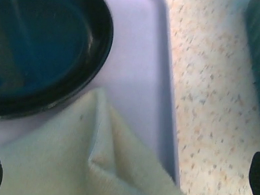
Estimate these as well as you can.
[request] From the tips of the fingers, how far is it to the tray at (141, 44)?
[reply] 13.7 cm
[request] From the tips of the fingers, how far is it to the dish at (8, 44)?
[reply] 14.6 cm
